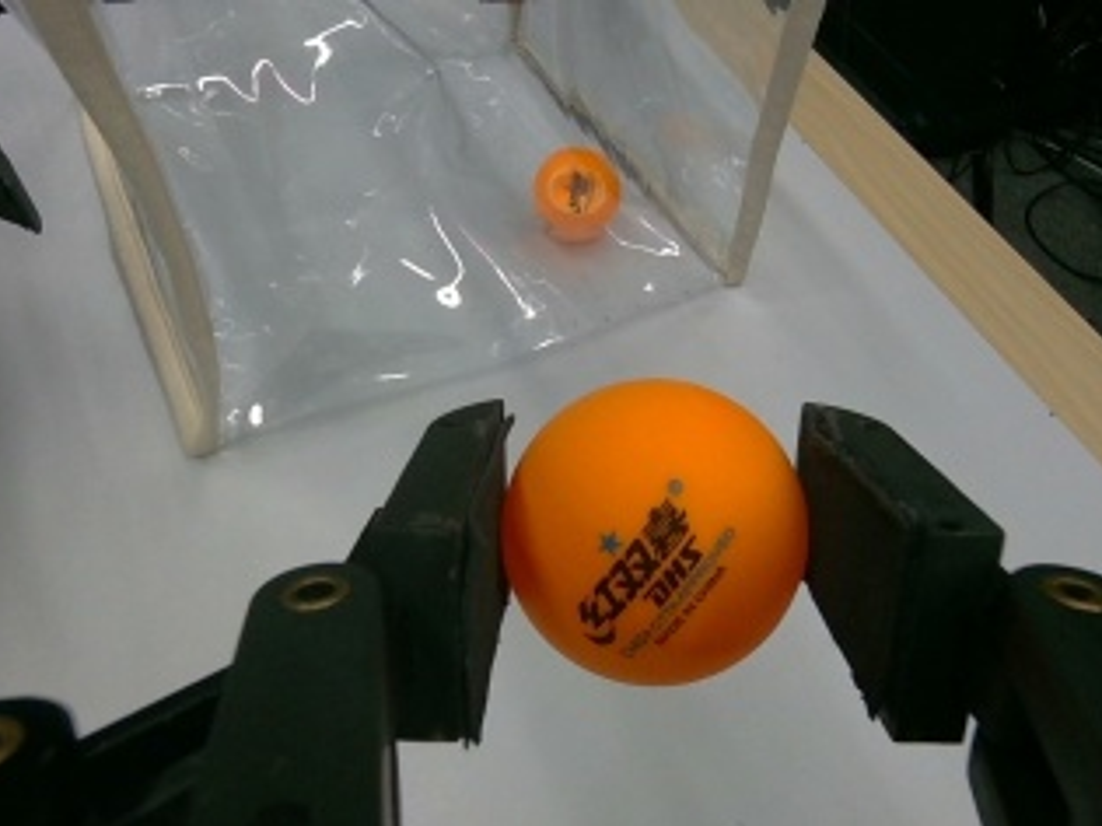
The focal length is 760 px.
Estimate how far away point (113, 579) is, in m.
0.24
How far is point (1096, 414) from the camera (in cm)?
38.1
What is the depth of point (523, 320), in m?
0.33
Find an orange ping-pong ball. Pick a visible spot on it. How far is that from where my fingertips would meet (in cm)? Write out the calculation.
Where the fingertips would meet: pixel (649, 477), depth ≈ 11.2 cm
Orange ping-pong ball: pixel (578, 183), depth ≈ 33.3 cm
Ahead = object depth − fingertip depth = 33.3 − 11.2 = 22.1 cm
Right of the fingertips ≈ -1.3 cm
Down from the fingertips ≈ -11.2 cm
Straight-line distance = √(ahead² + right² + down²) = √(22.1² + (-1.3)² + (-11.2)²) = 24.8 cm
